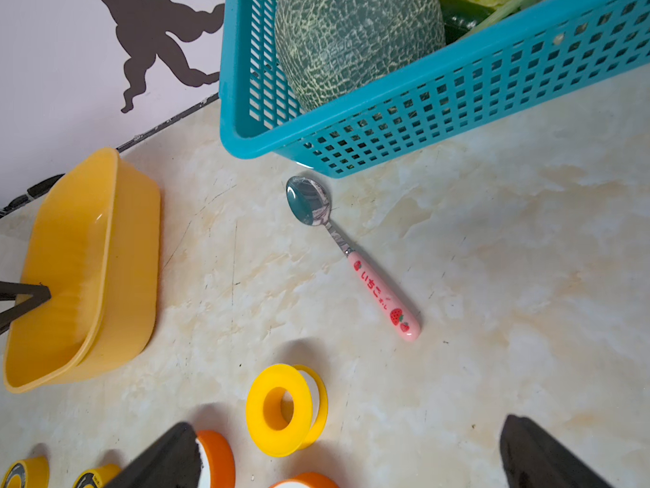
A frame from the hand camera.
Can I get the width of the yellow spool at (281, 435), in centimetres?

6.2

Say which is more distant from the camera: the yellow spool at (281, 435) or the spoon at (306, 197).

spoon

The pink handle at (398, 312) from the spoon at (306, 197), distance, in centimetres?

12.6

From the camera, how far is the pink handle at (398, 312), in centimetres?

23.2

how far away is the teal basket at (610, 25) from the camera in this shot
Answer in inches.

6.8

